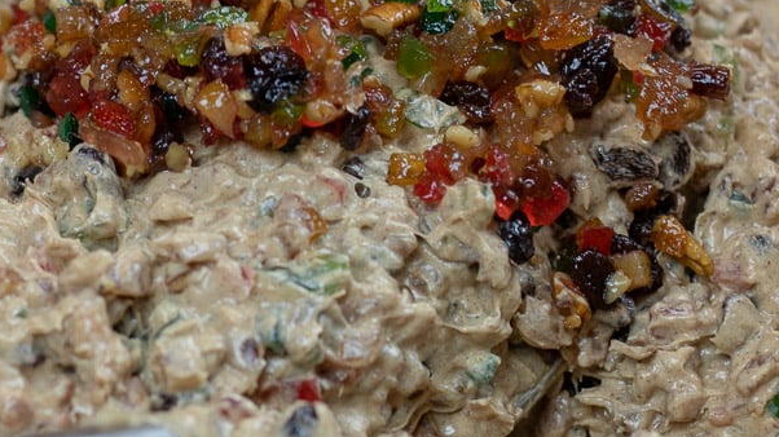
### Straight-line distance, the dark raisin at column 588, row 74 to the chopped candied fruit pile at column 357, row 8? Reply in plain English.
My estimate is 0.048 m.

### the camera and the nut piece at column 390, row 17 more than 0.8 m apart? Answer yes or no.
No.

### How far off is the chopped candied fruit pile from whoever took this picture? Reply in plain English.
I'd estimate 0.361 m.

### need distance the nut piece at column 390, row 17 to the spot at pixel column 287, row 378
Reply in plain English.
I'd say 0.081 m.

